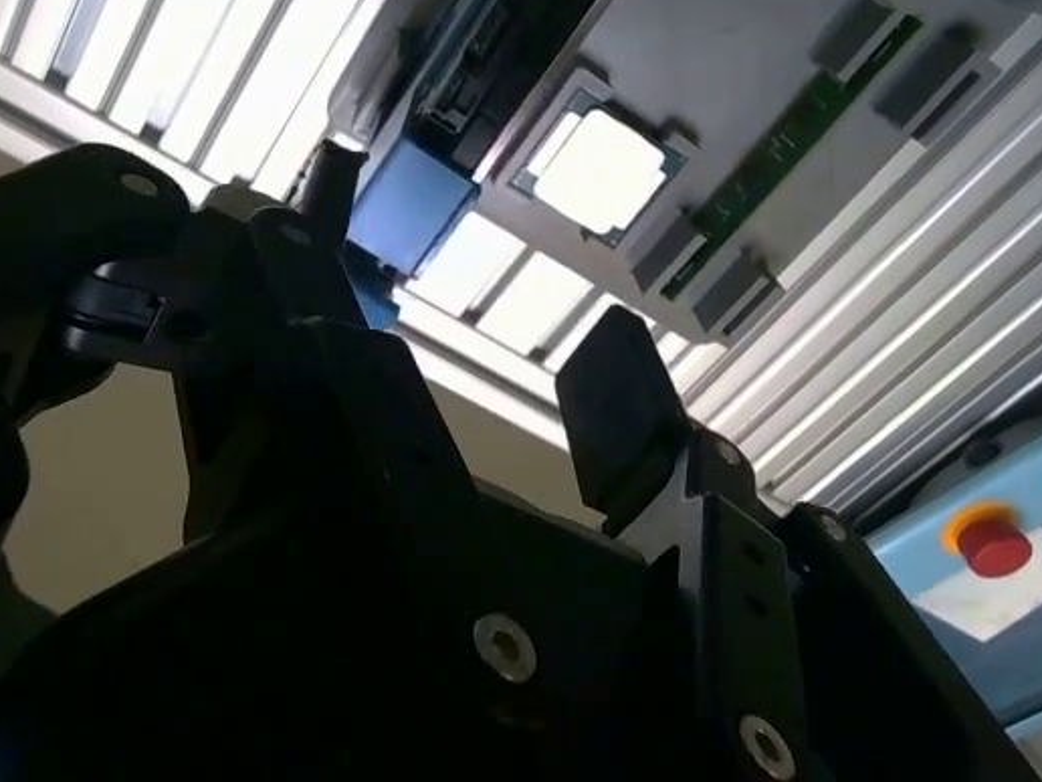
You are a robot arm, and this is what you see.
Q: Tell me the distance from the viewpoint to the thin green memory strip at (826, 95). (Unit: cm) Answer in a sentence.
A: From the viewpoint of this photo, the thin green memory strip at (826, 95) is 29.8cm away.
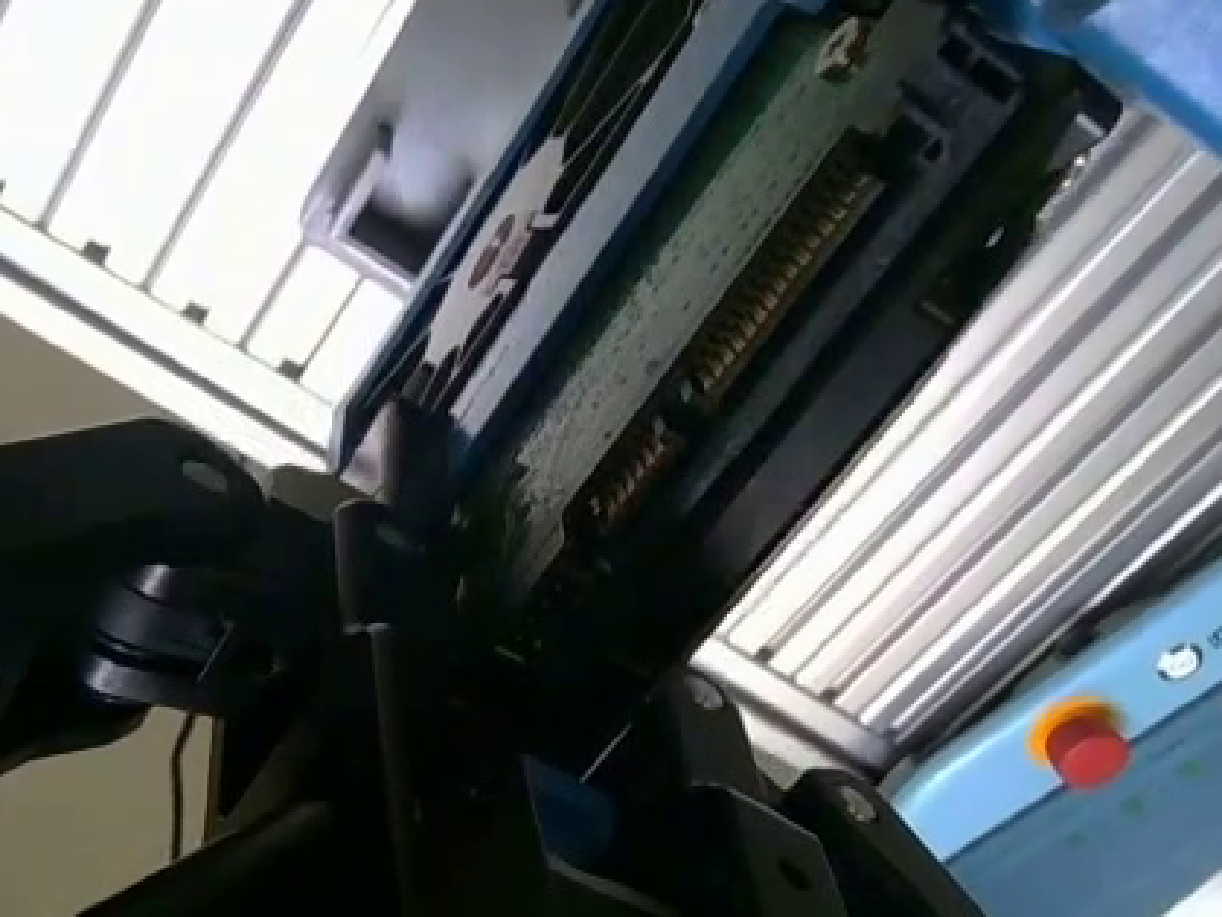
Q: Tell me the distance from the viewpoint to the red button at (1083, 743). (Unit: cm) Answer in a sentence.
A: From the viewpoint of this photo, the red button at (1083, 743) is 45.9cm away.
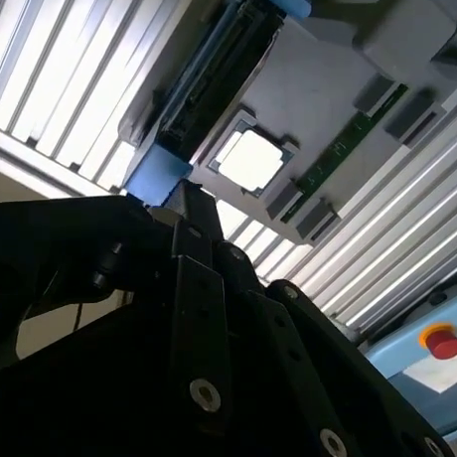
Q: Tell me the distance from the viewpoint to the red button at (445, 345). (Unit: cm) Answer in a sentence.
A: From the viewpoint of this photo, the red button at (445, 345) is 38.1cm away.
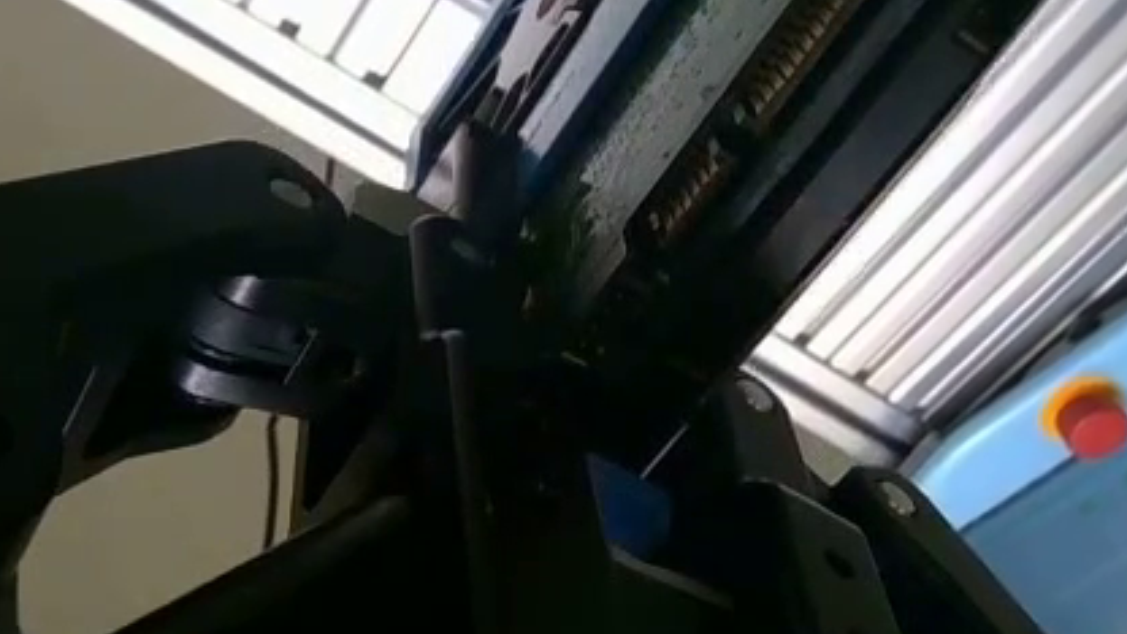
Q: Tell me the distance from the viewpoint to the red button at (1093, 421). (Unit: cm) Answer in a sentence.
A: From the viewpoint of this photo, the red button at (1093, 421) is 47.3cm away.
